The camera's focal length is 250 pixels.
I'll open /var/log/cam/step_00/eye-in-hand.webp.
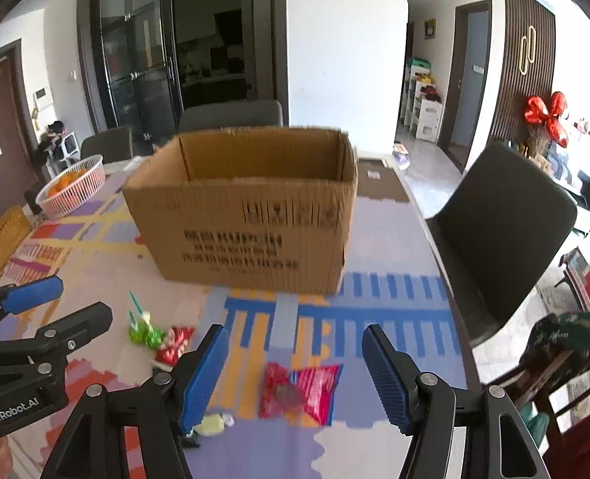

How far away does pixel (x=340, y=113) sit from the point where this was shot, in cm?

Maybe 124.6 cm.

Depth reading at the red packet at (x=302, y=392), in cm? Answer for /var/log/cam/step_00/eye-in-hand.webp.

Roughly 18.2 cm.

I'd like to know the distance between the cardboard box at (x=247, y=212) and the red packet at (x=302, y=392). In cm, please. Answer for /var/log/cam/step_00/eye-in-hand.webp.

The distance is about 16.2 cm.

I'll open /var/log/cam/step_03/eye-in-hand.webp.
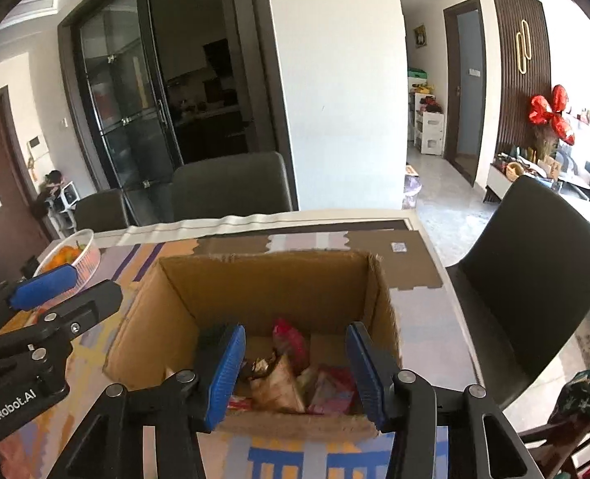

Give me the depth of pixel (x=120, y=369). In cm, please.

I'd say 16.1 cm.

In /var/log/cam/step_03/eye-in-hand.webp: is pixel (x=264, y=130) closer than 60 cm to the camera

no

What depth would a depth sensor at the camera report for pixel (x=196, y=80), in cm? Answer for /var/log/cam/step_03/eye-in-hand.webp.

That's 285.6 cm.

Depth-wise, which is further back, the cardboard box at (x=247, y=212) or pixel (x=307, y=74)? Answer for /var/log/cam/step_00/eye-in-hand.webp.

It's pixel (x=307, y=74).

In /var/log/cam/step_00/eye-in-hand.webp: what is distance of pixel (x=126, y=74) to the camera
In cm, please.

Around 122.8 cm.

